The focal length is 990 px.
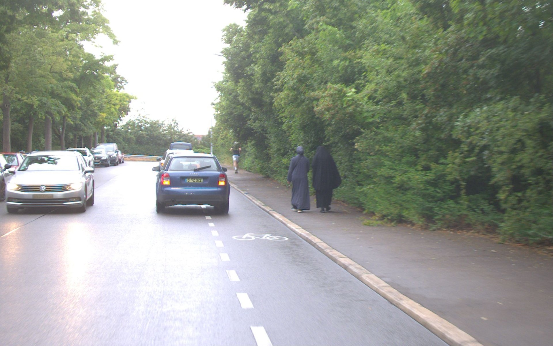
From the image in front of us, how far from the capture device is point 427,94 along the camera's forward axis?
2120 cm

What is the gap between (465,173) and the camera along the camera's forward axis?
18.5m

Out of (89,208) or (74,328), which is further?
(89,208)

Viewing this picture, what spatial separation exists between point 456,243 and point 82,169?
11.7 m

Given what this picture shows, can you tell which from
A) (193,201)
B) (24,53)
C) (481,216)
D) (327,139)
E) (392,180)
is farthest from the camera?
(24,53)

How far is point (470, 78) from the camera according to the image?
68.3ft

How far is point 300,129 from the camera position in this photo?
35121 millimetres

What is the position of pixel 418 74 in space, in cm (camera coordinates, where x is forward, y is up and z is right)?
(1978, 189, 289)

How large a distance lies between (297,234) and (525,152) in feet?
14.5

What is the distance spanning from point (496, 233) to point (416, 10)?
21.8 ft

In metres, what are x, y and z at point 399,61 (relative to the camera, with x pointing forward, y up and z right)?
(19.69, 2.14, 2.48)

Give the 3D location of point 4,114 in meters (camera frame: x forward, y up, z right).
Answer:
(52.56, 2.92, -14.41)

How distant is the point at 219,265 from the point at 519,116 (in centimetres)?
511

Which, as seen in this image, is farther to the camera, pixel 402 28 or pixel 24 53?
pixel 24 53

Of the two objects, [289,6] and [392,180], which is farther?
[289,6]

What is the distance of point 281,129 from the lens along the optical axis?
121 ft

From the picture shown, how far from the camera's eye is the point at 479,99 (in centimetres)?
1878

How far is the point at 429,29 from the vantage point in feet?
70.5

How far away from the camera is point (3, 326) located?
28.2ft

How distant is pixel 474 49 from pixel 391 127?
307cm

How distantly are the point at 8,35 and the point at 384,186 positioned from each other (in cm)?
1563

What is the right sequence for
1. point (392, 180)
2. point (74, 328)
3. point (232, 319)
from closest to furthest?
point (74, 328) < point (232, 319) < point (392, 180)

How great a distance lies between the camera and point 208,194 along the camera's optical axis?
2220 centimetres
